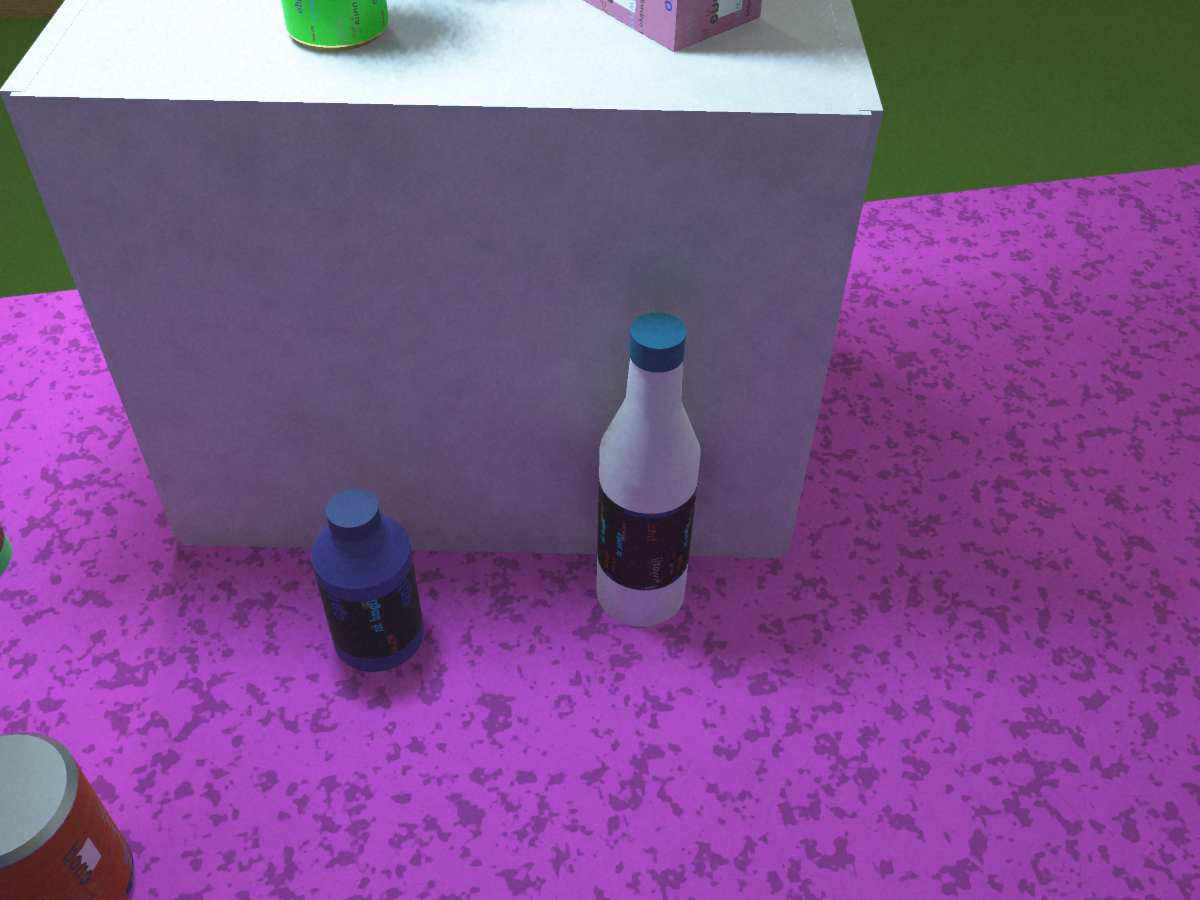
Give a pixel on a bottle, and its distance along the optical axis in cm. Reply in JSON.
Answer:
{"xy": [367, 583], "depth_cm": 67.8}

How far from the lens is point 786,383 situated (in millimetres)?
690

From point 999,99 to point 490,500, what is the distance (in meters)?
2.509

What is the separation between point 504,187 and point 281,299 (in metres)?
0.149

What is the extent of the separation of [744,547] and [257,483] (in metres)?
0.330

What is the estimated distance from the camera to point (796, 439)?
724 mm

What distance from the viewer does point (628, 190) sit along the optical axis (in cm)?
59.4

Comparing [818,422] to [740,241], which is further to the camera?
[818,422]

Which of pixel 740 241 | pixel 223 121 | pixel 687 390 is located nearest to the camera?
pixel 223 121

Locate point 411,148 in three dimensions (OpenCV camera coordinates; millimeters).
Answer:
(-94, -150, 578)

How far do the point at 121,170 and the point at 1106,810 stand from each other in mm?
653

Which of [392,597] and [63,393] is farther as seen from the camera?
[63,393]

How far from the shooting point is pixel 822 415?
0.908 metres

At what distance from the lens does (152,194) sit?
0.600m

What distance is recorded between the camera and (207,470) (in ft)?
2.471

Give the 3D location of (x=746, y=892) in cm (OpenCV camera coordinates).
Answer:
(8.2, 24.6, 64.6)

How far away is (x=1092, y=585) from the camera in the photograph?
79.8cm

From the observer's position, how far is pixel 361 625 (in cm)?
70.4
